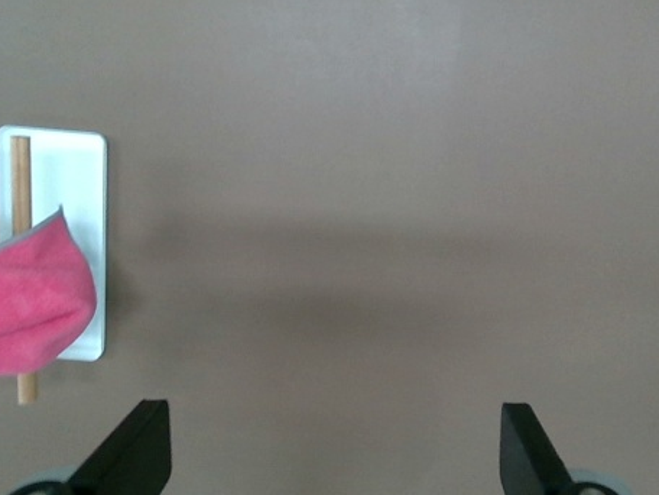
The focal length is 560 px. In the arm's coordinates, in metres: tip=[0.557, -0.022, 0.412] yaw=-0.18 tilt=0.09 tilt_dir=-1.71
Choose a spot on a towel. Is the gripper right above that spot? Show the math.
Towel: pixel (20, 298)
Where the gripper would land: (362, 187)
Offset right in the image ~ -0.280 m
Offset up in the image ~ -0.065 m
Image right, in the arm's axes = (cos(yaw), sin(yaw)) = (cos(-0.18), sin(-0.18)) = (0.984, -0.179)
Image up, in the arm's axes = (-sin(yaw), cos(yaw)) = (0.179, 0.984)
Move = offset right * image right + offset up * image up = -0.280 * (0.984, -0.179) + (-0.065) * (0.179, 0.984) = (-0.287, -0.014) m
Target = tip + move = (0.557, -0.022) + (-0.287, -0.014) = (0.270, -0.036) m
Length of the move = sqrt((-0.287)**2 + (-0.014)**2) = 0.287 m
Lined up (within 0.02 m)? 0.287 >= 0.02, so no
